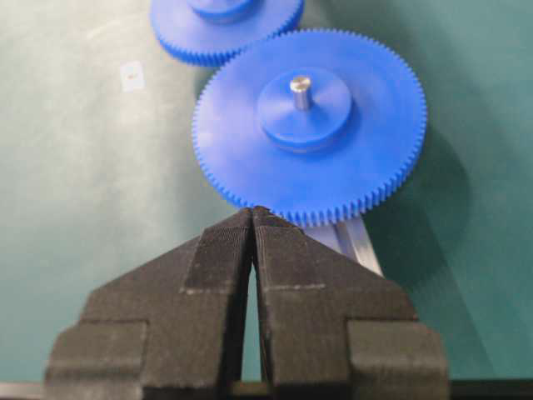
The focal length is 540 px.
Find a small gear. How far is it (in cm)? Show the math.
Location: (225, 29)
Edge pixels: (155, 33), (279, 33)
Size in the image = 279 - 155 = 124 px
Actual size ≈ 9.6 cm
Distance = focal length × actual size / size in the image = 540 × 9.6 / 124 = 41.8 cm
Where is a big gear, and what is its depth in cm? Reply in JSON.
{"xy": [311, 125], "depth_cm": 32.7}
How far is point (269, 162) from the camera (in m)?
0.331
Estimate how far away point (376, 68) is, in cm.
35.0
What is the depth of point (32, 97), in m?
0.472
